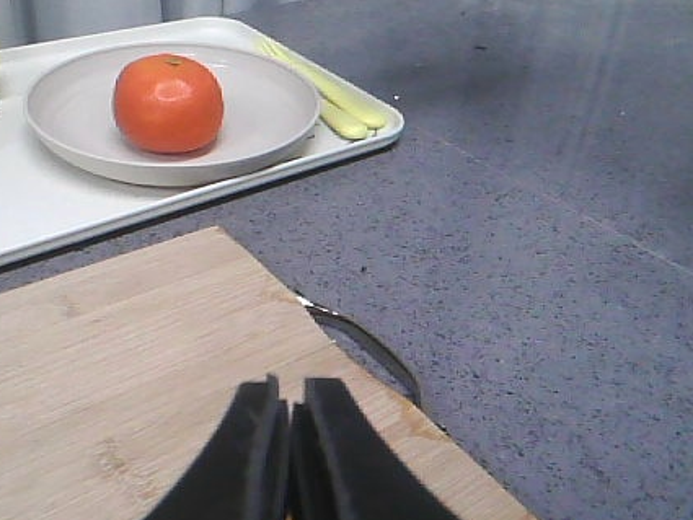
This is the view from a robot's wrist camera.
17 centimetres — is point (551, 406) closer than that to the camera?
no
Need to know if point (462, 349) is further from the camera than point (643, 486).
yes
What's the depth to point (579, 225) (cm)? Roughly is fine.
about 50 centimetres
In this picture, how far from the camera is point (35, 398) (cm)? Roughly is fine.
about 33 centimetres
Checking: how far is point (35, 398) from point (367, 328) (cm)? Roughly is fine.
about 16 centimetres
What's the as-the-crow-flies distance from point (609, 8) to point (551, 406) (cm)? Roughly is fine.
about 63 centimetres
